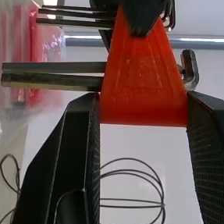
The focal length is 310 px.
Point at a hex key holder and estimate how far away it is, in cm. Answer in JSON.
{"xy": [144, 82], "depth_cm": 9.7}
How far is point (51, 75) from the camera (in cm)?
10.5
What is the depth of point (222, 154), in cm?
6.6
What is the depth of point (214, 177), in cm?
7.0
